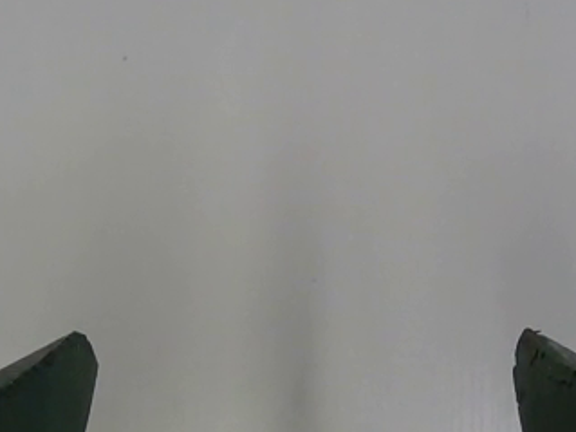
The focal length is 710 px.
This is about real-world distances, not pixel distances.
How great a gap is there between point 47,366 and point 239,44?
307 mm

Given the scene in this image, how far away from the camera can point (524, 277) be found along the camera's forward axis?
355mm

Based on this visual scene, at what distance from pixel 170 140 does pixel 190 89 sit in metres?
0.031

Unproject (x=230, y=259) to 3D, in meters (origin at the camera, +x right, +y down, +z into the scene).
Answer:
(-0.029, 0.023, 0.368)

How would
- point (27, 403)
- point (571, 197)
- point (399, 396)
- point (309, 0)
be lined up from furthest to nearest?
point (309, 0)
point (571, 197)
point (399, 396)
point (27, 403)

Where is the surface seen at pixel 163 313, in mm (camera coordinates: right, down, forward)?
(-63, 50, 362)

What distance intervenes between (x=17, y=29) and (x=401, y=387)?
29.3 cm

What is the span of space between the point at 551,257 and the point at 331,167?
4.87 inches

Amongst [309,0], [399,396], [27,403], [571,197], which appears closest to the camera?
[27,403]

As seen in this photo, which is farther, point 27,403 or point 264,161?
point 264,161

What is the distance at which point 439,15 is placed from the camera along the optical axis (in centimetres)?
40.1

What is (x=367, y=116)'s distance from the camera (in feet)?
1.267

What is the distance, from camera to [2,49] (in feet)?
1.356

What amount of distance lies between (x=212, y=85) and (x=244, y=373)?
0.520 ft

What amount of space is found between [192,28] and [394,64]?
4.57 inches

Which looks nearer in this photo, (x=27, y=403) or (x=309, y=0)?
(x=27, y=403)

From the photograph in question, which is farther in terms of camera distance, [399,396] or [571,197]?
[571,197]

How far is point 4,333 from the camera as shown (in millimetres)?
365

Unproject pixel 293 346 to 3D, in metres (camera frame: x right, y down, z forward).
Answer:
(0.003, 0.065, 0.353)

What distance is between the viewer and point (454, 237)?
363 mm

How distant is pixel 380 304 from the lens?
35.6cm

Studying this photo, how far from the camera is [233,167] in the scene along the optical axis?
1.257 ft

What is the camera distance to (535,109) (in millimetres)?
381
